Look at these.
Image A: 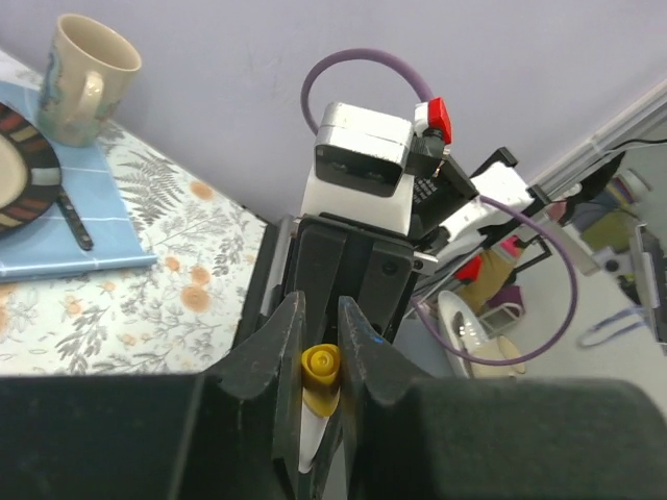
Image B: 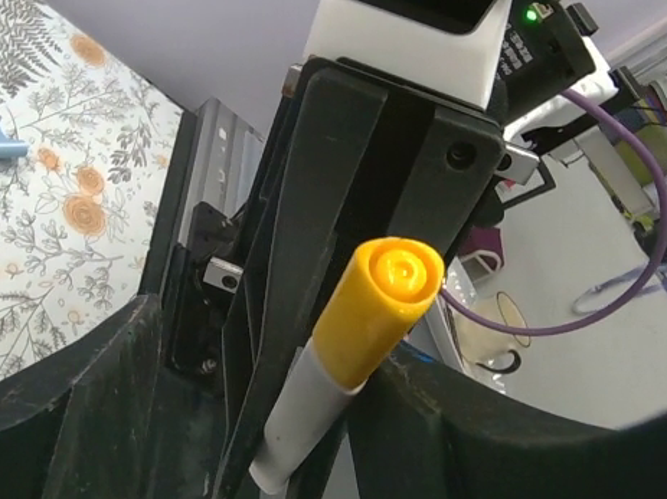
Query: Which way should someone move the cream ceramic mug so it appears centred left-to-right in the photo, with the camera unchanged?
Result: Left
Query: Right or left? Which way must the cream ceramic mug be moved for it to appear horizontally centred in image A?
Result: Right
